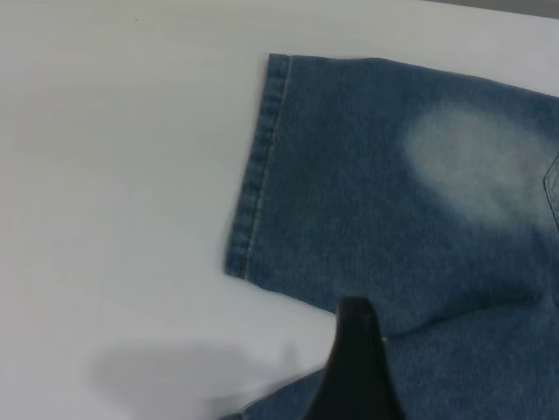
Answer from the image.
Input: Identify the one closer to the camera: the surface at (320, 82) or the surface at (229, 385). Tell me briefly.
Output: The nearer one is the surface at (229, 385).
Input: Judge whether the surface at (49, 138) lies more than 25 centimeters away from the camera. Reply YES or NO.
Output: YES
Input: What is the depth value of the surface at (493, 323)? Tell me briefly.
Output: That's 38.1 centimeters.
